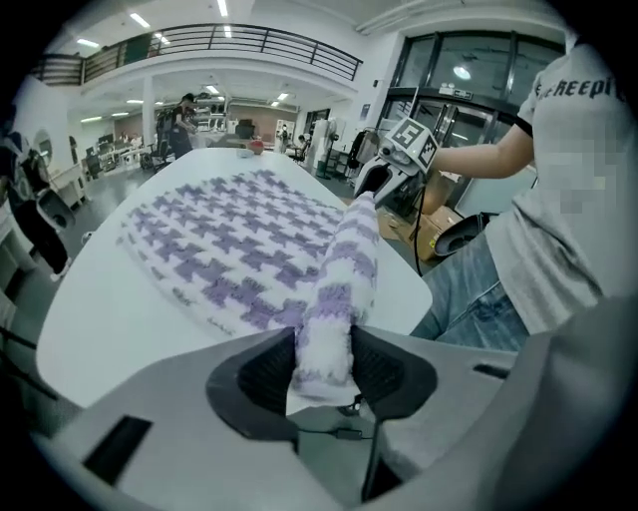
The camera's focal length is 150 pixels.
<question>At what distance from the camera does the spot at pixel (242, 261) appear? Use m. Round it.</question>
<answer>0.17</answer>
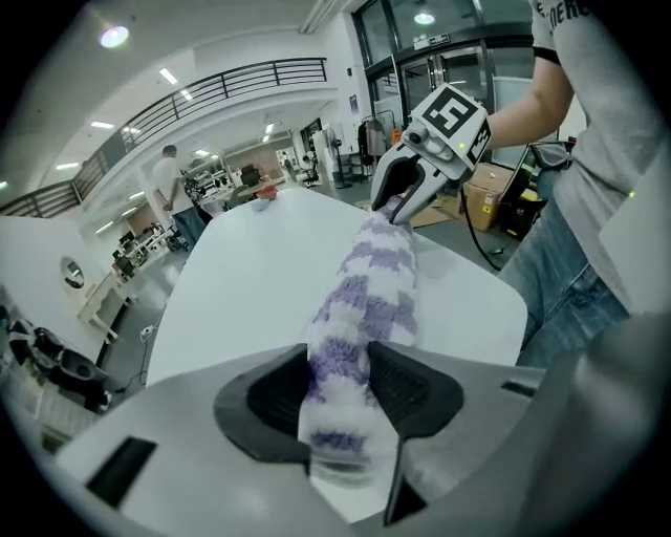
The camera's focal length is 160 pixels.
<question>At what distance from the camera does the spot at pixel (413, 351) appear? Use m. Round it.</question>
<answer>0.07</answer>
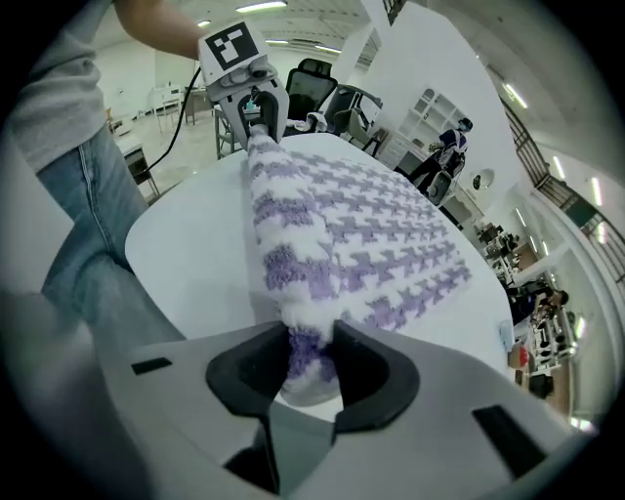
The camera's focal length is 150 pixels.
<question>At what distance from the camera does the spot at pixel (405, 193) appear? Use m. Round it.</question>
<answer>0.33</answer>
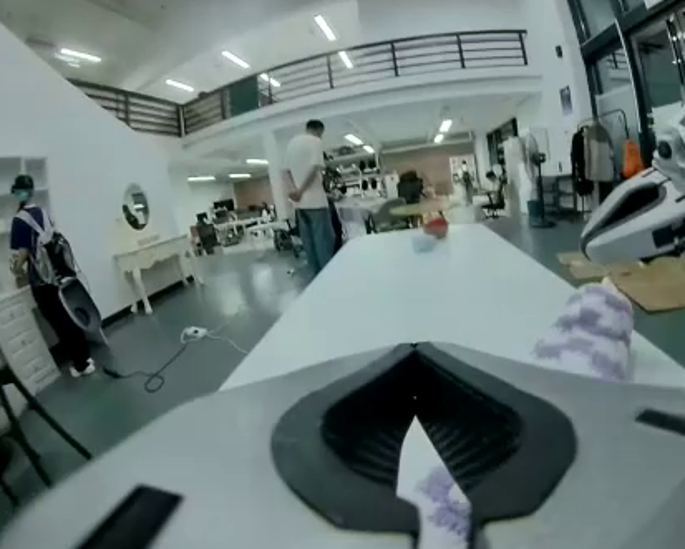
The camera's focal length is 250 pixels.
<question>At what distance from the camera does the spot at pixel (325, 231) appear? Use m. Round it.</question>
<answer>3.05</answer>
